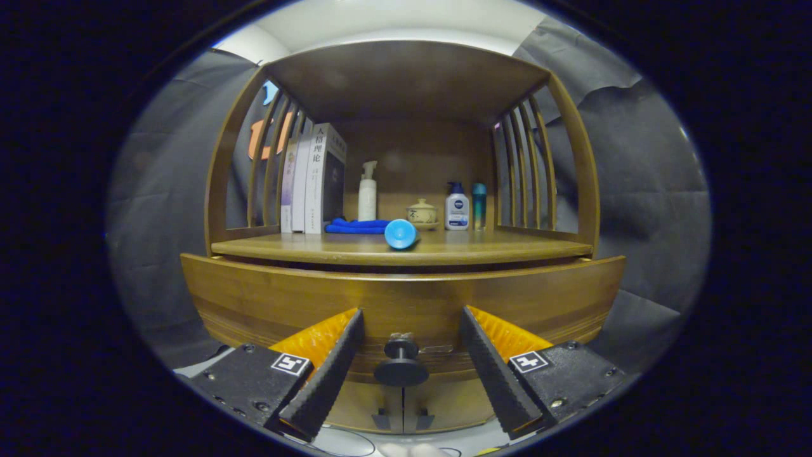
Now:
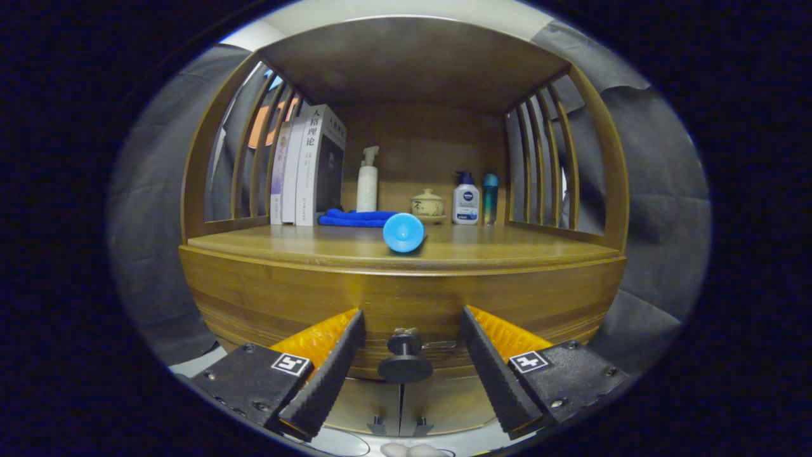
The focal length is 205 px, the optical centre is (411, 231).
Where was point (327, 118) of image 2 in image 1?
[330, 136]
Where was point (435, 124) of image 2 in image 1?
[427, 138]
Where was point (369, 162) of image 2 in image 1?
[368, 176]
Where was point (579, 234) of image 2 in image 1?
[557, 233]
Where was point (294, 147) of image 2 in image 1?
[302, 163]
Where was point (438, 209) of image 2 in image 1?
[431, 217]
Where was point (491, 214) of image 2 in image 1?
[481, 220]
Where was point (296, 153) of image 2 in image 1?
[304, 168]
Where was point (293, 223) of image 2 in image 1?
[302, 232]
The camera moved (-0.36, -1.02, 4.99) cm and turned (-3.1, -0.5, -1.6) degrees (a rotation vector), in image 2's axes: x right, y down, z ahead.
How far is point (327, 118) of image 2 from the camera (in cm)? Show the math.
Match in image 1: (330, 136)
Lens distortion: too large to triangulate
Estimated depth ≈ 31.3 cm
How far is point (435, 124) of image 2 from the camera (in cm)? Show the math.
Match in image 1: (427, 138)
Lens distortion: too large to triangulate
Estimated depth ≈ 45.7 cm
